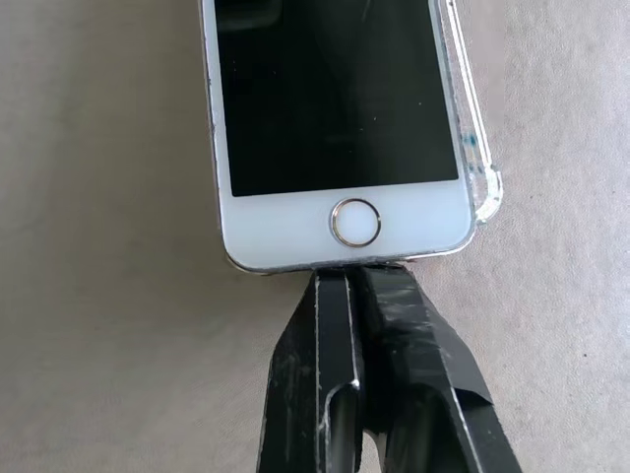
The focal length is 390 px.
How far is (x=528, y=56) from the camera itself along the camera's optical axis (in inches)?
4.43

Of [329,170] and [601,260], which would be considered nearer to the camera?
[329,170]

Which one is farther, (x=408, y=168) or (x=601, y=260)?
(x=601, y=260)

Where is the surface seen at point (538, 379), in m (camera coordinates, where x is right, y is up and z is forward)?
(0.063, -0.040, 0.106)

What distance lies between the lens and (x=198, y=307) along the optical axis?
9.4cm

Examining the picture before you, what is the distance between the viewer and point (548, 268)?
0.109 metres

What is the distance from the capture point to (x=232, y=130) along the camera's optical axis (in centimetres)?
8.4

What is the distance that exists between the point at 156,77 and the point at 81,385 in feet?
0.249

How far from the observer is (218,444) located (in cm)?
9.3

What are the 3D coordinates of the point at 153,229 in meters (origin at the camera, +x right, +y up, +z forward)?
(-0.038, 0.002, 0.093)

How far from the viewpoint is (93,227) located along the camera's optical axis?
92mm

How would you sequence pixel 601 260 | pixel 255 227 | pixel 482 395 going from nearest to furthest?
pixel 482 395
pixel 255 227
pixel 601 260

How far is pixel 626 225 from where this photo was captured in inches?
4.47

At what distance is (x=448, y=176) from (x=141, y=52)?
8.0cm

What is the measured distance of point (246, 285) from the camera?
9.6 cm

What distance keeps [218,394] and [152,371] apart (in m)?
0.017

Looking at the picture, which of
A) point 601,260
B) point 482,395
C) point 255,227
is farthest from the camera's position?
point 601,260

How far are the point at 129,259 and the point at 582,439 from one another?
130 millimetres

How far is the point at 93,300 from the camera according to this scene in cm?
9.1

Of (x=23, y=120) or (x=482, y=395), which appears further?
(x=23, y=120)

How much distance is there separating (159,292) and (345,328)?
0.050 metres

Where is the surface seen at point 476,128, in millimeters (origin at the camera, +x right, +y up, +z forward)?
(47, 30, 108)

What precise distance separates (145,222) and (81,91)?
3.6 centimetres
